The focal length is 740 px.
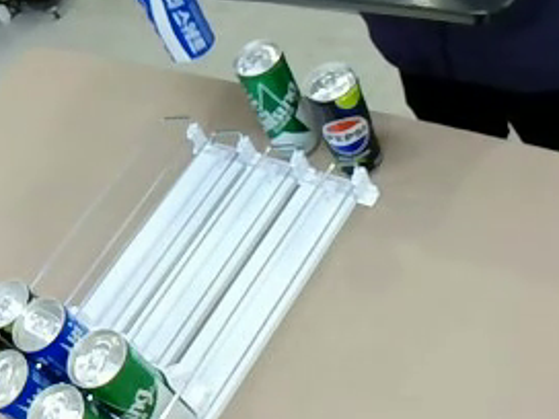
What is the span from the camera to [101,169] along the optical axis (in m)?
0.914

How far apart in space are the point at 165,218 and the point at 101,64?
1.168 ft

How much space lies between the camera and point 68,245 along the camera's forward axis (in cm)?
85.4

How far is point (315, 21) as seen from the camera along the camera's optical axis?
236.6cm

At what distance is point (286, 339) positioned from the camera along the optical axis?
26.52 inches

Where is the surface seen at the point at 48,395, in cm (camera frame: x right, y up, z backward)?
(-17.7, -14.2, -54.3)

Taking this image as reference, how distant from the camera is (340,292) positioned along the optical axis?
68.4 cm

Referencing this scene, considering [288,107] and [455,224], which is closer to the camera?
[455,224]

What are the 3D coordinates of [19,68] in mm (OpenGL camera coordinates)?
(-419, 227, -1146)

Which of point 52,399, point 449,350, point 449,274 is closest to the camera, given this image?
point 52,399

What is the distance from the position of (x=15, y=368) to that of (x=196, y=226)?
27.4 cm

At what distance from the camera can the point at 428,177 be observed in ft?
2.386

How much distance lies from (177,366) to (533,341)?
0.323 meters

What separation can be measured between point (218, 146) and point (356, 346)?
306 mm

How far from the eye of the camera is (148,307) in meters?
0.745

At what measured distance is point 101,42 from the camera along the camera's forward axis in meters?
2.661

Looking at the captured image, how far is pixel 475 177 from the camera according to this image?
70.8 cm

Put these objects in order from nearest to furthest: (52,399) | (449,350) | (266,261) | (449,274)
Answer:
(52,399) < (449,350) < (449,274) < (266,261)

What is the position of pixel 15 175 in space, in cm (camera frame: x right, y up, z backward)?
(-35.7, 4.6, -97.1)

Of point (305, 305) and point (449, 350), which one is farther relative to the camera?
point (305, 305)

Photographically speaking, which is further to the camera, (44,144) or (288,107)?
(44,144)

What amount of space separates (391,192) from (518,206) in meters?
0.129

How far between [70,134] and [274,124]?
0.350m
